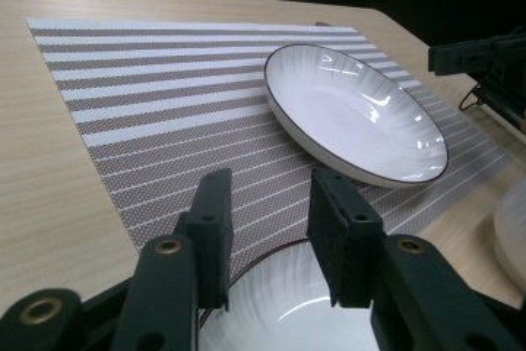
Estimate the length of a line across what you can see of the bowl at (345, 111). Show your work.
Physical size: about 17.2 cm
Edge pixels: (265, 74), (446, 165)
Size in pixels = sqrt((446 - 265)^2 + (165 - 74)^2) = 203 px
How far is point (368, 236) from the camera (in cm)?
7.3
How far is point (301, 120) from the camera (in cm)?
28.0
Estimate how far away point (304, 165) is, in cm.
25.5
